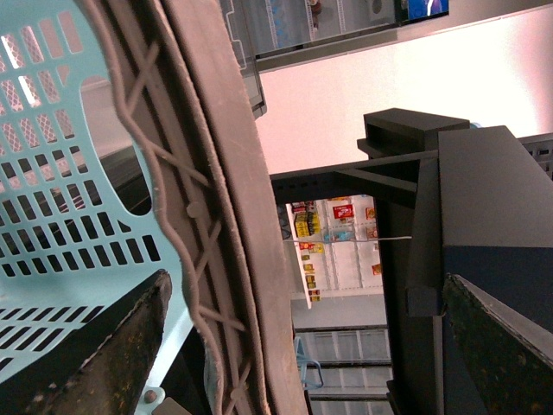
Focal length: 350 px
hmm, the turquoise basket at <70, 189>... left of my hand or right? left
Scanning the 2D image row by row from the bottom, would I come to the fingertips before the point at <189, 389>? no
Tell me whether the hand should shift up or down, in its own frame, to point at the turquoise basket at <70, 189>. down
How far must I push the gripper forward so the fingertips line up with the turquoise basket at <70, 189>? 17 centimeters
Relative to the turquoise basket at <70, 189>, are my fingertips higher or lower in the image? lower
